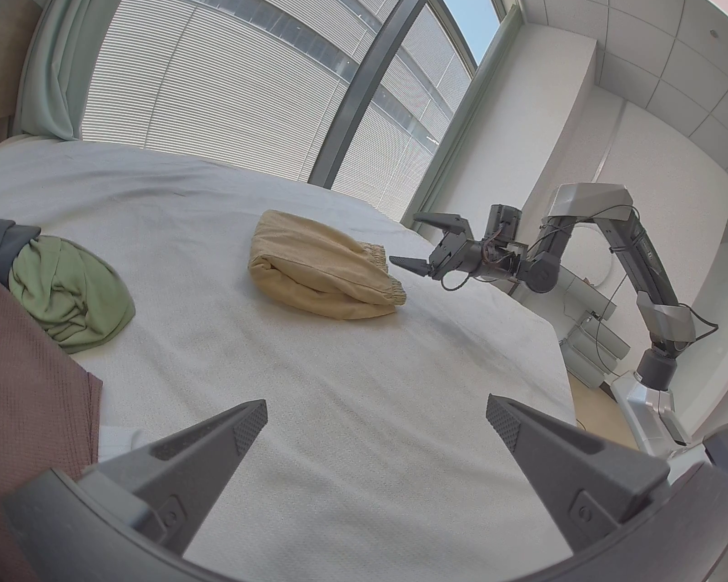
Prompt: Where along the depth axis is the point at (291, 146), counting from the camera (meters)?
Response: Around 1.16 m.

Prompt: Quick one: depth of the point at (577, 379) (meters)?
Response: Around 1.72 m.

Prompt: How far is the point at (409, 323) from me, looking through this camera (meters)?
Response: Around 0.38 m.

